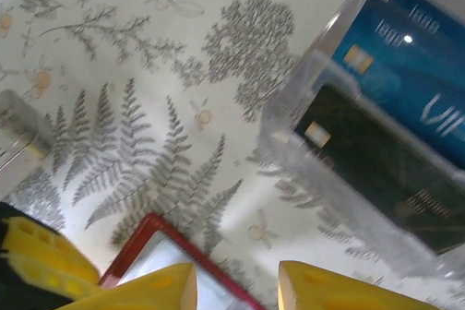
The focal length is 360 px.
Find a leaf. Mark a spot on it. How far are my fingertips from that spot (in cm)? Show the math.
Where the fingertips would meet: pixel (237, 279), depth ≈ 9.3 cm
Leaf: pixel (186, 8), depth ≈ 22.2 cm
Forward = object depth − fingertip depth = 22.2 − 9.3 = 12.9 cm
Right of the fingertips ≈ -3.0 cm
Down from the fingertips ≈ -11.8 cm
Straight-line distance = √(forward² + right² + down²) = √(12.9² + (-3.0)² + (-11.8)²) = 17.7 cm
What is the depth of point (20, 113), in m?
0.142
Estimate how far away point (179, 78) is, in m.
0.221
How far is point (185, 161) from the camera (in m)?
0.218
